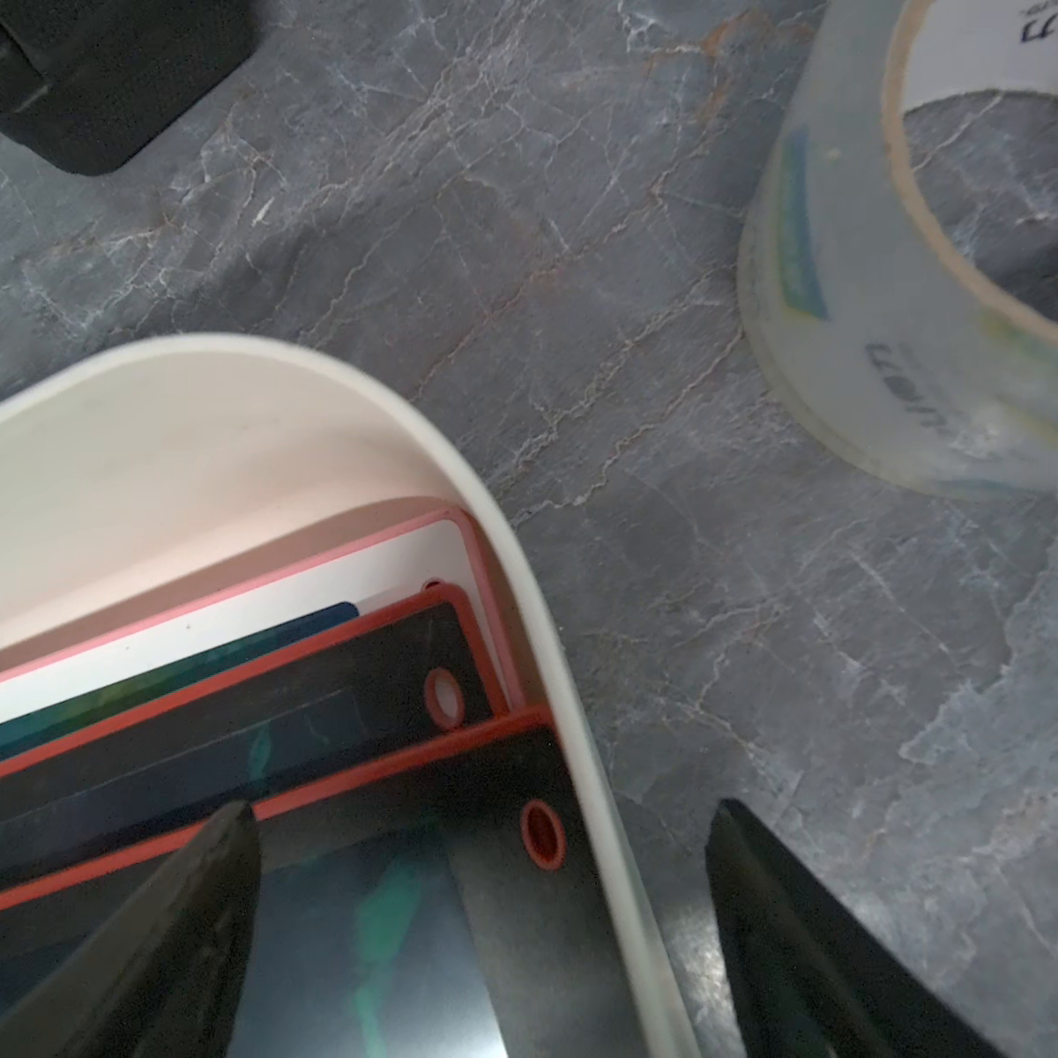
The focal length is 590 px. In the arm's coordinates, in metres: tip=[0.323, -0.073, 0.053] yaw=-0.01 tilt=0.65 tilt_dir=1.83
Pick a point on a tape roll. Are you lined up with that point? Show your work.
Tape roll: pixel (960, 394)
Spot straight below the gripper: (526, 781)
Gap right in the picture ≈ 0.074 m
Gap up in the picture ≈ 0.068 m
Picture right, in the arm's axes = (cos(yaw), sin(yaw)) = (cos(-0.01), sin(-0.01)) = (1.000, -0.010)
Picture up, in the arm's axes = (-sin(yaw), cos(yaw)) = (0.010, 1.000)
Move = gap right × picture right + gap up × picture up = 0.074 × (1.000, -0.010) + 0.068 × (0.010, 1.000) = (0.075, 0.067) m
New position = tip + move = (0.323, -0.073) + (0.075, 0.067) = (0.398, -0.006) m
Distance to move = √(0.075² + 0.067²) = 0.101 m
Lined up (within 0.02 m)? 0.101 ≥ 0.02, so no
